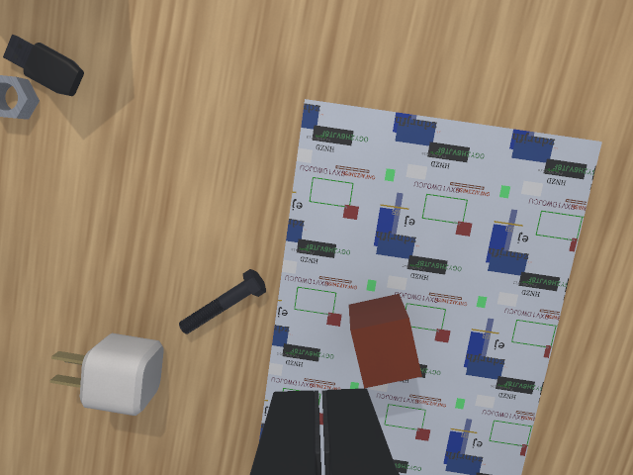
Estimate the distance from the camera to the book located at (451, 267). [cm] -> 23.9 cm.
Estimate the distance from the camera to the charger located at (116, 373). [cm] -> 23.5 cm.
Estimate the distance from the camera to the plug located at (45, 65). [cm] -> 23.7 cm.
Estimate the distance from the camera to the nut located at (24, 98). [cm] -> 23.7 cm.
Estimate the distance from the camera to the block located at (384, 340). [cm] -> 21.0 cm.
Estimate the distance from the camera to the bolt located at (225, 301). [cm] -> 25.1 cm.
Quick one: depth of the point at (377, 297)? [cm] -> 24.4 cm.
